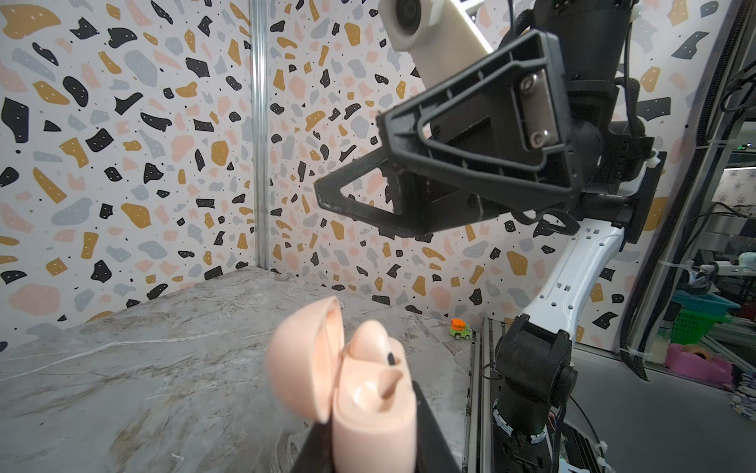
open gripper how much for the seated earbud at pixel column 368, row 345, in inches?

Roughly 0.5 in

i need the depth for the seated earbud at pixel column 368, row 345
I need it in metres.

Roughly 0.080 m

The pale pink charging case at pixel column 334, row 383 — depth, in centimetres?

Roughly 7.1 cm

